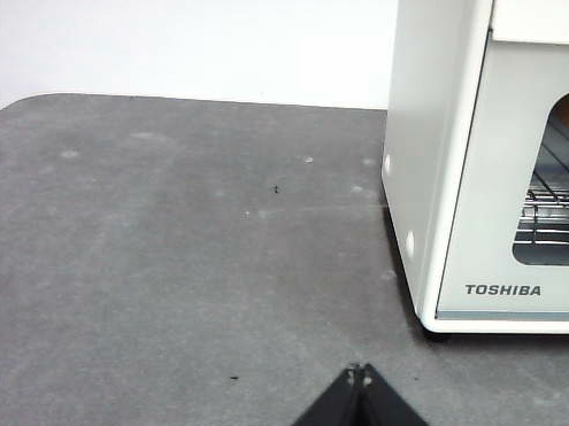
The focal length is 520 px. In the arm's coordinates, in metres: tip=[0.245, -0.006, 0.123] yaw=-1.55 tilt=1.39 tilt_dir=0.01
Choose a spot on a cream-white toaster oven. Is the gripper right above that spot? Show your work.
Cream-white toaster oven: pixel (517, 148)
Where the gripper would land: below the image
Error right in the image ≈ 0.068 m
Error up in the image ≈ 0.138 m
Image right, in the arm's axes = (cos(yaw), sin(yaw)) = (cos(-1.55), sin(-1.55)) = (0.021, -1.000)
Image up, in the arm's axes = (-sin(yaw), cos(yaw)) = (1.000, 0.021)
Move = error right * image right + error up * image up = 0.068 * (0.021, -1.000) + 0.138 * (1.000, 0.021) = (0.139, -0.065) m
Goal = tip + move = (0.245, -0.006) + (0.139, -0.065) = (0.384, -0.071) m
Length of the move = sqrt(0.139^2 + (-0.065)^2) = 0.153 m
Lined up (within 0.02 m)? 0.153 >= 0.02, so no
